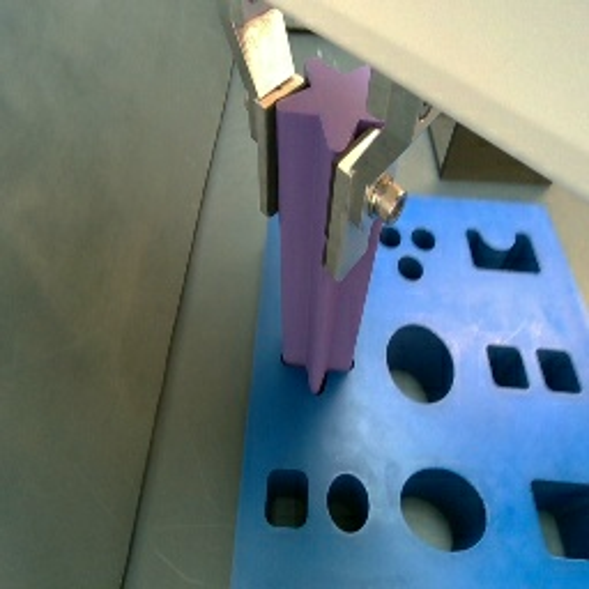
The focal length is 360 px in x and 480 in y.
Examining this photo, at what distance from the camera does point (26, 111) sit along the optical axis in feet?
0.796

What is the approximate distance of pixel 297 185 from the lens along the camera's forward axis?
0.465ft

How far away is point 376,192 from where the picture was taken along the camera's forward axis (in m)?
0.114

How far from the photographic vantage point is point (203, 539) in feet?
0.752

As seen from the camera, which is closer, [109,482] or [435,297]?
[109,482]

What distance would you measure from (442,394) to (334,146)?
175 mm

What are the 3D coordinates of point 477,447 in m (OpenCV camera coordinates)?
(0.109, 0.065, 0.206)

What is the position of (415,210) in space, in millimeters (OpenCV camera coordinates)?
(103, -53, 291)

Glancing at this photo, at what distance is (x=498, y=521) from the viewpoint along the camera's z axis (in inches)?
7.42

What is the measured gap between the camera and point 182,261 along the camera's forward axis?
316mm

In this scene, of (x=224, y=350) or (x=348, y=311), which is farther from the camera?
(x=224, y=350)

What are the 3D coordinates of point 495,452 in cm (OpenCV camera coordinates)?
(11.9, 6.7, 20.4)

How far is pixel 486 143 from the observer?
0.350m

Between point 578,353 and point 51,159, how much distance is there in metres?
0.368

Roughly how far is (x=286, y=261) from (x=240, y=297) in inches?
5.91

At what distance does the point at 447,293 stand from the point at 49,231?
27.2cm

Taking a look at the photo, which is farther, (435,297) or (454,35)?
(435,297)

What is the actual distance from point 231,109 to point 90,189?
217 mm

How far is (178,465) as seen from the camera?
0.250 m

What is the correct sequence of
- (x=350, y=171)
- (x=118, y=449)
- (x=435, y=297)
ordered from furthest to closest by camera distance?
1. (x=435, y=297)
2. (x=118, y=449)
3. (x=350, y=171)

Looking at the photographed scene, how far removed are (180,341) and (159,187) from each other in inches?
4.19

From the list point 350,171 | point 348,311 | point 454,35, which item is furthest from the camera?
point 348,311

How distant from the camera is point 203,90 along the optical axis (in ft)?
1.347
